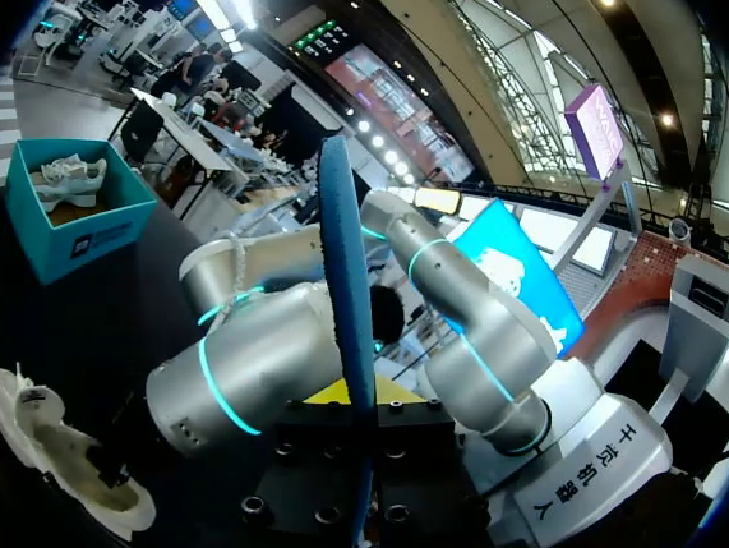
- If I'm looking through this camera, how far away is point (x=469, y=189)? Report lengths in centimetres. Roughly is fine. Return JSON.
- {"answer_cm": 565}
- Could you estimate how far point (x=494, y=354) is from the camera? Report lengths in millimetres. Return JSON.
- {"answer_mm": 281}
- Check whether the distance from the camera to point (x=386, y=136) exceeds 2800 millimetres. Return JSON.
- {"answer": true}
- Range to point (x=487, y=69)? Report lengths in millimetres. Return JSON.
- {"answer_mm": 3848}
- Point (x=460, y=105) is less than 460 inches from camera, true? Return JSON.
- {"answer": true}
